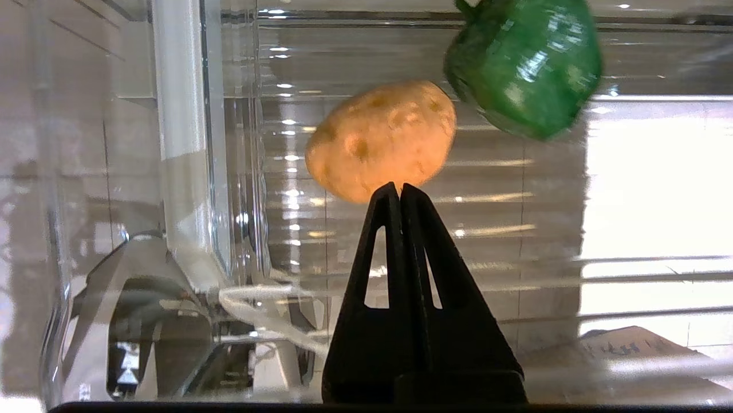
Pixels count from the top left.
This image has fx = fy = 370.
Q1. What's the z-distance of the surface at column 365, row 106 from the camera?
A1. 20.1 centimeters

Q2. Based on this photo, what's the distance between the surface at column 430, row 140 and the surface at column 441, row 117?
A2. 1.4 centimeters

Q3. Next, the distance between the surface at column 387, row 114 and the surface at column 394, row 99.
A3. 1.0 centimeters

